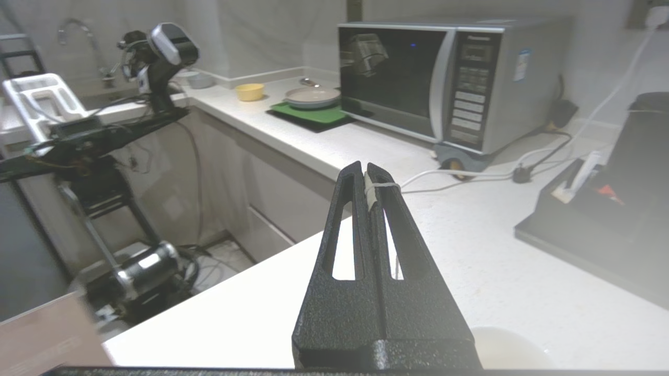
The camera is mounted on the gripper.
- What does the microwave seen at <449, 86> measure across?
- approx. 10.6 in
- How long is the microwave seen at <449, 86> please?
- approx. 22.1 in
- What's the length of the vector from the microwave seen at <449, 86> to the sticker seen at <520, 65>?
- approx. 5.7 in
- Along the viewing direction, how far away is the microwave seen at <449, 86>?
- approx. 28.7 in
